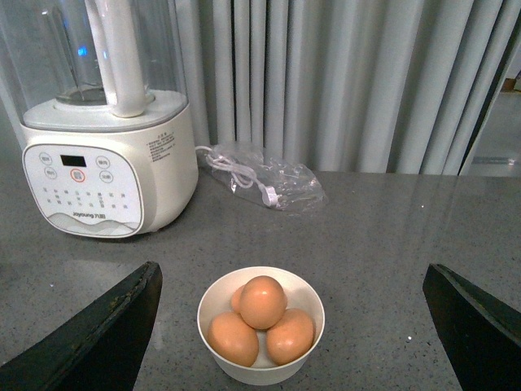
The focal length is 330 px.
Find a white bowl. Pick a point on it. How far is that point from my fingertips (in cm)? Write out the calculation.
Where the fingertips would meet: at (286, 272), depth ≈ 10.0 cm
White bowl: at (257, 374), depth ≈ 26.3 cm
Forward = object depth - fingertip depth = 26.3 - 10.0 = 16.3 cm
Right of the fingertips ≈ -1.1 cm
Down from the fingertips ≈ 12.0 cm
Straight-line distance = √(forward² + right² + down²) = √(16.3² + (-1.1)² + 12.0²) = 20.3 cm
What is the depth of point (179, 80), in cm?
54.8
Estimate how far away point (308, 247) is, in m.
0.460
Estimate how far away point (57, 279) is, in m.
0.397
